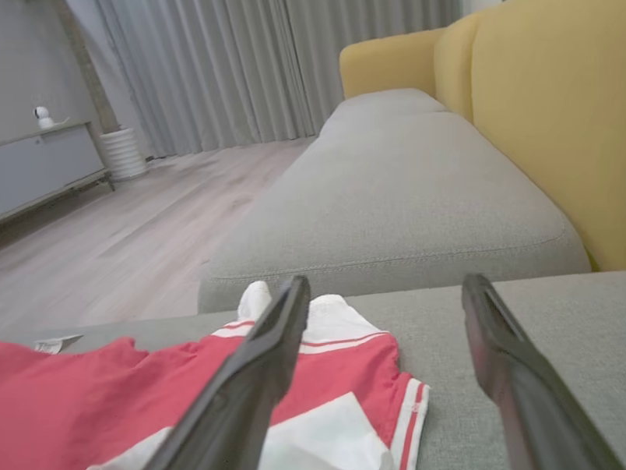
depth of the spot at (473, 444)
Report lengths in m.
0.185 m
Camera-to-spot at (523, 259) range? Report lengths in m.
0.449 m
Which has more distance from the camera: the spot at (349, 271) or the spot at (222, 146)?
The spot at (222, 146)
Which is nearest the camera out of the spot at (503, 164) and the spot at (330, 419)?
The spot at (330, 419)
depth of the spot at (437, 465)
Report lengths in m.
0.180 m
